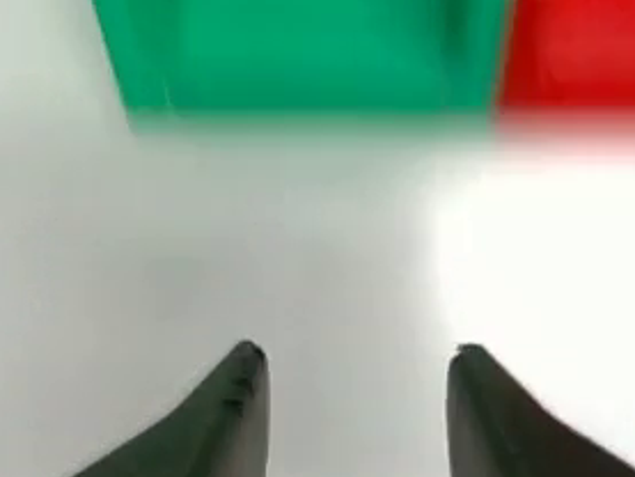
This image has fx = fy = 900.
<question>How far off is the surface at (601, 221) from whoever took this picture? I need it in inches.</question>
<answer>12.6 in</answer>
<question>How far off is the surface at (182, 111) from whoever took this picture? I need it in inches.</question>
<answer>12.4 in</answer>
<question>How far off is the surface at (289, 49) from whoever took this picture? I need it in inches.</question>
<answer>11.2 in</answer>
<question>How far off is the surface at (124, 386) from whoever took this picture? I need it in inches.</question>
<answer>13.1 in</answer>
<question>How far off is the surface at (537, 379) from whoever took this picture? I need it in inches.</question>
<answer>12.7 in</answer>
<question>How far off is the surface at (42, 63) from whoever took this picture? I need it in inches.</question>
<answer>13.1 in</answer>
